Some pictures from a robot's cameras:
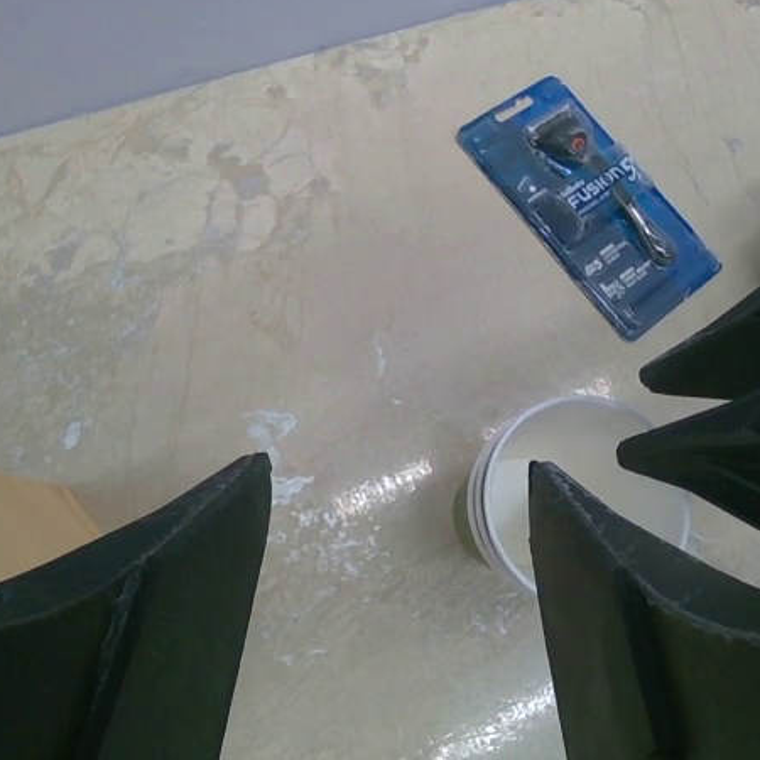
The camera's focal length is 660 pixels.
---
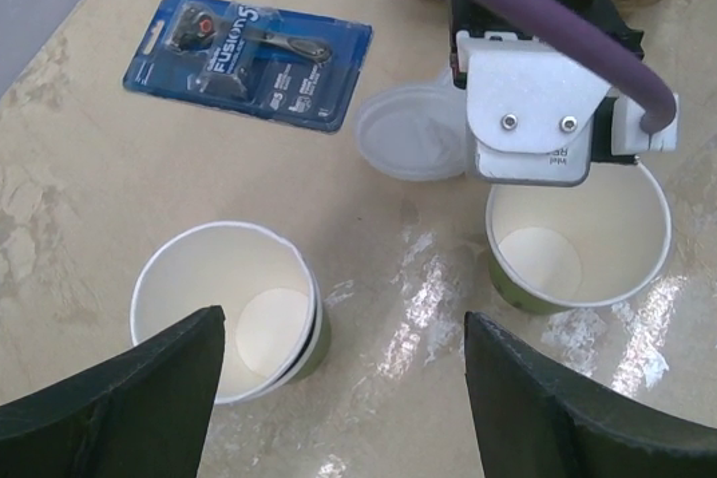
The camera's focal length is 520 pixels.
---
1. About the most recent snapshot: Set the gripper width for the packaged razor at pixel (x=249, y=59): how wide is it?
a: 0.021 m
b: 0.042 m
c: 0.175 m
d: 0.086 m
d
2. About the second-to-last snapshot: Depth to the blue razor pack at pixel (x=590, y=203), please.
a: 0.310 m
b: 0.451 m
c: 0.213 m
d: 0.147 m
b
